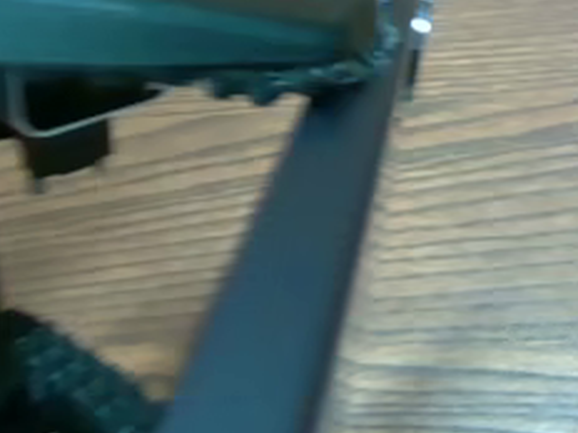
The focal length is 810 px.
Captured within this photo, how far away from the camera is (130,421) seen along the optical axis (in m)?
0.138

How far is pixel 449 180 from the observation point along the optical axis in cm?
33.8

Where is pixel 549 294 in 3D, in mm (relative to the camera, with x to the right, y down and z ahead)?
(95, 29, 299)

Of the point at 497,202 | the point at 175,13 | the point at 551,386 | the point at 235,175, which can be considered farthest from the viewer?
the point at 235,175

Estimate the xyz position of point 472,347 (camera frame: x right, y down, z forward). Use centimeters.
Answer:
(6.6, 4.7, 29.2)

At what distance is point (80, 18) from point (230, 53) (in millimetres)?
13

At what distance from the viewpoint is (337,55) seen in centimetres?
7.3

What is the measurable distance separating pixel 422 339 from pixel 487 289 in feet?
0.104

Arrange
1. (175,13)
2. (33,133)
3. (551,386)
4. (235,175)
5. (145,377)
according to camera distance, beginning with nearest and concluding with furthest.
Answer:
1. (175,13)
2. (33,133)
3. (551,386)
4. (145,377)
5. (235,175)

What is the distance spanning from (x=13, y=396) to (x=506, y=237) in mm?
221

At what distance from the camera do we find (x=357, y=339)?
301 millimetres

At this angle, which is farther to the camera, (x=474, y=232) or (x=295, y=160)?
(x=474, y=232)

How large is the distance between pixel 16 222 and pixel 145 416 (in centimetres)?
25.0

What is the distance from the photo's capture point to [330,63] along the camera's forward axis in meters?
0.073

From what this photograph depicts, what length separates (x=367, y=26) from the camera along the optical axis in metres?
0.077

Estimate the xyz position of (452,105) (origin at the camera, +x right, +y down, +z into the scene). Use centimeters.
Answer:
(7.1, -4.8, 36.3)

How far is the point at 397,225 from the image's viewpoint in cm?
32.9

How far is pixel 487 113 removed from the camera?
14.02 inches

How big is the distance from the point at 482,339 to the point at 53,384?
186 millimetres

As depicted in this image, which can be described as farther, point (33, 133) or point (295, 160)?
point (33, 133)

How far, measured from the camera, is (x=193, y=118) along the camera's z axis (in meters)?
0.386

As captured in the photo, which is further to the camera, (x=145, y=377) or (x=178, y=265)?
(x=178, y=265)
